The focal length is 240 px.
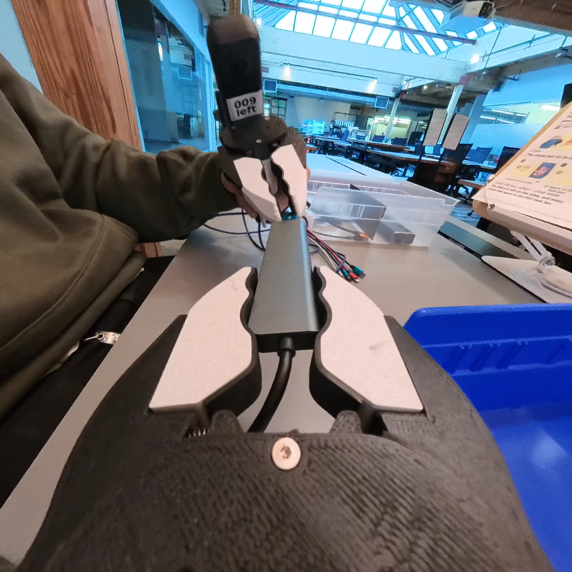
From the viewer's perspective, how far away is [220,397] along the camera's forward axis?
0.214ft

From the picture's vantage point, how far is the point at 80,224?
0.900 ft

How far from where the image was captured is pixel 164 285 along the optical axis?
296 millimetres

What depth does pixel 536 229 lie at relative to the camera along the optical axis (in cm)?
35.2

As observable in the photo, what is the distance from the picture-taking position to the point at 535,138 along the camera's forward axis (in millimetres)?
417

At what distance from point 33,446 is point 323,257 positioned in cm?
37.7

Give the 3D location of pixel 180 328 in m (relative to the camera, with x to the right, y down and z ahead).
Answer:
(-0.038, 0.015, 0.086)

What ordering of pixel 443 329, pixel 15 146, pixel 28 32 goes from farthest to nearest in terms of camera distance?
pixel 28 32 > pixel 15 146 > pixel 443 329

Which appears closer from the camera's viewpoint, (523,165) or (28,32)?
(523,165)

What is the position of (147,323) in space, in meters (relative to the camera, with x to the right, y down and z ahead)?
(-0.139, 0.037, 0.241)

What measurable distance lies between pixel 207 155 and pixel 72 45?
69.1 centimetres

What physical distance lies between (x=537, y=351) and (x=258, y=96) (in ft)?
1.094

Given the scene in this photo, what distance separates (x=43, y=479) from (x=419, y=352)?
0.676 ft

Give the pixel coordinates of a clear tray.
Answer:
(387, 210)

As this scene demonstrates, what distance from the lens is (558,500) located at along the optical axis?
152mm

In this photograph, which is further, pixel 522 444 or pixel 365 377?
pixel 522 444

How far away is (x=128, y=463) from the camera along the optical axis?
5.2cm

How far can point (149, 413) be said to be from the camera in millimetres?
61
